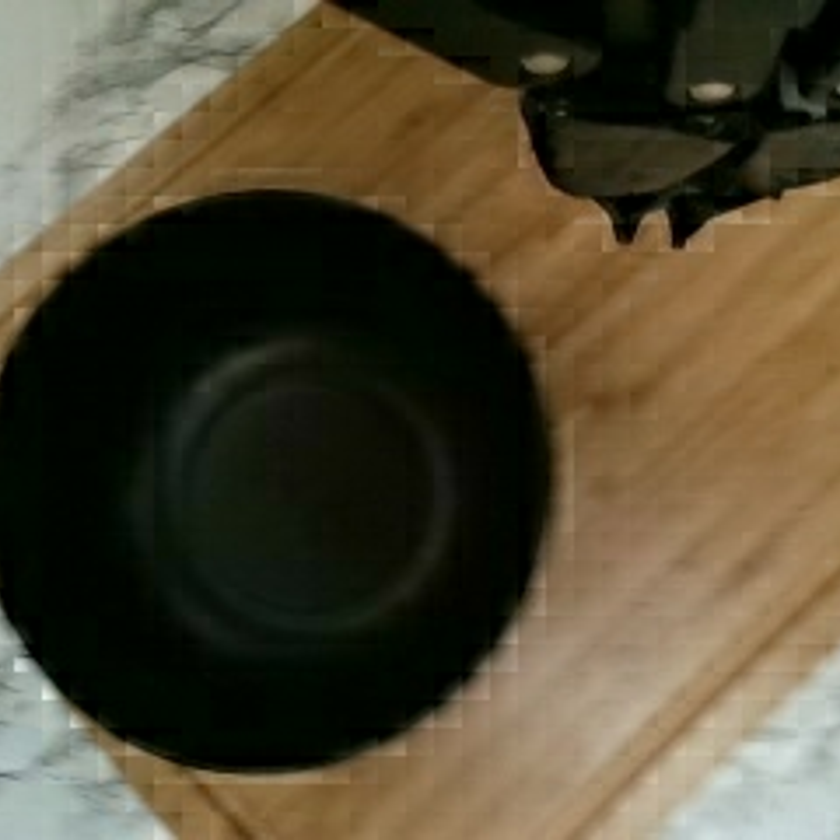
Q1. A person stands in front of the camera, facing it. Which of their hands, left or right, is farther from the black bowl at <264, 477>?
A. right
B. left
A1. B

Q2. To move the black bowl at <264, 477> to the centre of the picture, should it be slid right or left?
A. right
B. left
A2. A

